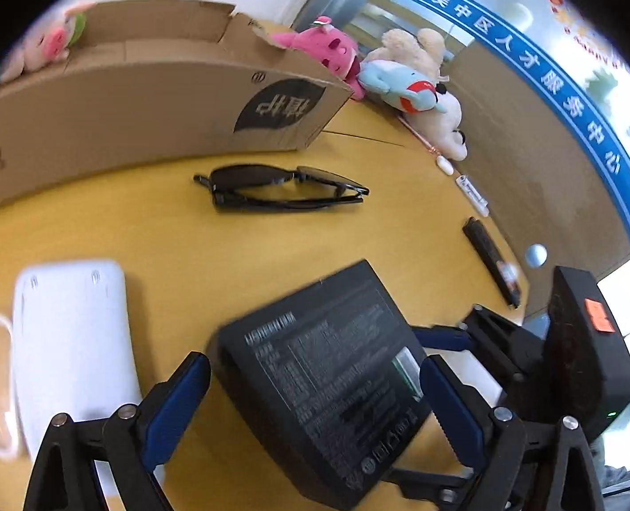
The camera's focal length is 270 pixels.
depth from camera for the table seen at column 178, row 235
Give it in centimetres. 15.4 centimetres
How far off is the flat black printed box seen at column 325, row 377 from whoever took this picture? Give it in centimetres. 10.8 centimetres
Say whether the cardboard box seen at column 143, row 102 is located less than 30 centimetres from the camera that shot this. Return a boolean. True
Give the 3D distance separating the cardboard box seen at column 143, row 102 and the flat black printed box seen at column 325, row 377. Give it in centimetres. 17.5 centimetres
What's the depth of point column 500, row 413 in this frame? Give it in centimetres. 5.9 centimetres
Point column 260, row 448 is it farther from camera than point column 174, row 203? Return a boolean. False
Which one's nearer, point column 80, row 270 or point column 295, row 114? Point column 80, row 270
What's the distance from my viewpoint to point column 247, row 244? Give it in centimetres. 17.8 centimetres
